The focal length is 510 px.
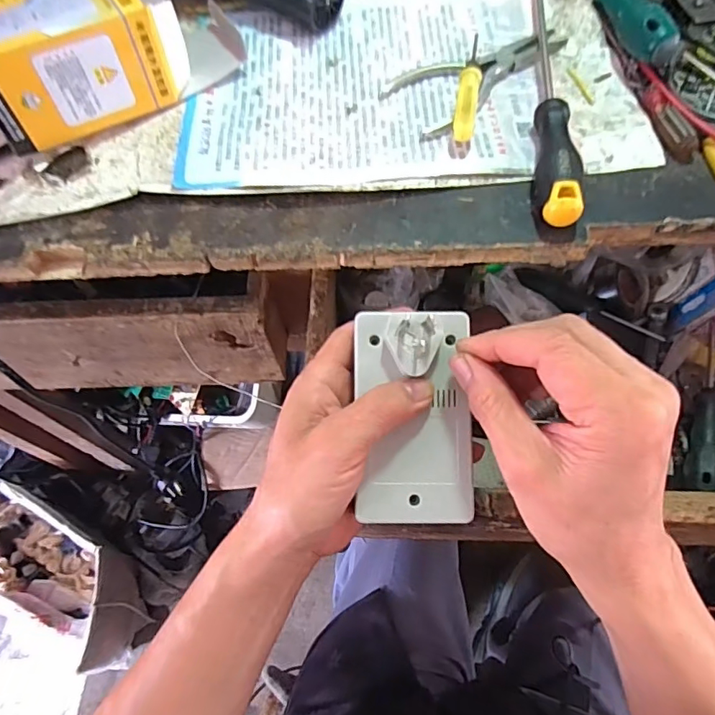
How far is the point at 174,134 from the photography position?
1.236 feet

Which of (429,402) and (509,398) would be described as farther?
(429,402)

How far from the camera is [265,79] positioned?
15.93 inches

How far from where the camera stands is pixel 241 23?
1.415ft

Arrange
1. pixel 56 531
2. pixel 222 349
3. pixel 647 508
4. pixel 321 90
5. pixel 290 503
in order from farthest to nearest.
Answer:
1. pixel 56 531
2. pixel 222 349
3. pixel 321 90
4. pixel 290 503
5. pixel 647 508

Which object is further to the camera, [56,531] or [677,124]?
[56,531]

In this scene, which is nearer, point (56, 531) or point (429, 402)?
point (429, 402)

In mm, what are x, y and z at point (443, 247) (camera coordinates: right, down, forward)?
(55, -70, 330)

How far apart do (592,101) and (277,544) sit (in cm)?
37.6

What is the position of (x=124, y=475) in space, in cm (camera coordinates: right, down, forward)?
(-48.0, 24.5, 105.0)

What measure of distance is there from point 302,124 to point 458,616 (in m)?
0.494

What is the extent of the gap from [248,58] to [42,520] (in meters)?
0.865

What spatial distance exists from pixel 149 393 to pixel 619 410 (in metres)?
0.799

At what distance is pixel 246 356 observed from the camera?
464mm

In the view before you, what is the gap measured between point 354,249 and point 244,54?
0.210 m

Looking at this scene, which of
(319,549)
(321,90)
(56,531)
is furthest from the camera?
(56,531)

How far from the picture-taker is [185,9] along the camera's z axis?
0.457 m

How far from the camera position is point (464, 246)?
329 millimetres

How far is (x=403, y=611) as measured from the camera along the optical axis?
50.1 cm

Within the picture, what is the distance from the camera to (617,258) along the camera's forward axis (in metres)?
0.479

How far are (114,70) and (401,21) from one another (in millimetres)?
227

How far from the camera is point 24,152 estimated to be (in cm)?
36.1

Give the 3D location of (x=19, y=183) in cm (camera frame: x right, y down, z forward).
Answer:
(-23.8, -12.2, 36.4)
